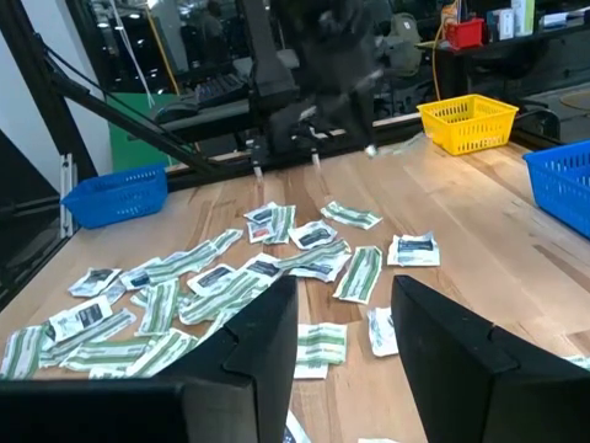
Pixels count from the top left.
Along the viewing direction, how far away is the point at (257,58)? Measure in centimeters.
approximately 66.4 centimeters
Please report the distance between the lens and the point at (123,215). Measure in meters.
approximately 0.655 meters
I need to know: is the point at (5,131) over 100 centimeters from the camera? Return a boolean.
true
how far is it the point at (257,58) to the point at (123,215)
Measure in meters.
approximately 0.339 meters
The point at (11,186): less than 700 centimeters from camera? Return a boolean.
true
